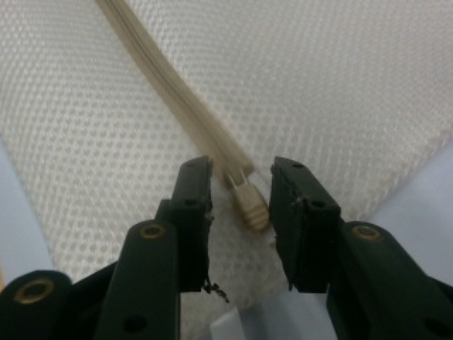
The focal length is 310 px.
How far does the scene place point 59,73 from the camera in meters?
0.136

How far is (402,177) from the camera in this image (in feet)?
0.407

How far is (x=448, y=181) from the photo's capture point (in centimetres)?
13.9

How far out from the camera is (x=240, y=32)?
0.150 metres

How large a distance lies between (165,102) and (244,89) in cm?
3.3

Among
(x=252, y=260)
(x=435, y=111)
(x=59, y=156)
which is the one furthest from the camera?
(x=435, y=111)

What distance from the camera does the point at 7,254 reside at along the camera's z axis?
4.49 inches

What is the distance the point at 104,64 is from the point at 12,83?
4.6cm

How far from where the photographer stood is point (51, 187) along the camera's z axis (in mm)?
118

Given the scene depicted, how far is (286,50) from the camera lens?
148 millimetres

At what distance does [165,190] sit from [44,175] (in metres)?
0.054

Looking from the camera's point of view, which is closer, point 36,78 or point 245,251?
point 245,251

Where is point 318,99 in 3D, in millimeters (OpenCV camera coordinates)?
(40, -31, 139)

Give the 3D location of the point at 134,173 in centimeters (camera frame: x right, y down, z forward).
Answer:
(-3.5, 0.1, 11.4)

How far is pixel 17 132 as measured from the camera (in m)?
0.132

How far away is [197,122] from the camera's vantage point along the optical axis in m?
0.118

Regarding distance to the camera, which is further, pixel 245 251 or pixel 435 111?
pixel 435 111

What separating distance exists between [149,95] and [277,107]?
0.174 ft

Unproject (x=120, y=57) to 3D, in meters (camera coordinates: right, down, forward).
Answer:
(-0.049, -0.052, 0.139)

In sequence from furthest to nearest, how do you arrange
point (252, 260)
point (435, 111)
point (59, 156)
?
1. point (435, 111)
2. point (59, 156)
3. point (252, 260)

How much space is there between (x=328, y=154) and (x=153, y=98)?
0.239 feet

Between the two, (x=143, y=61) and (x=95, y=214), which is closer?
(x=95, y=214)
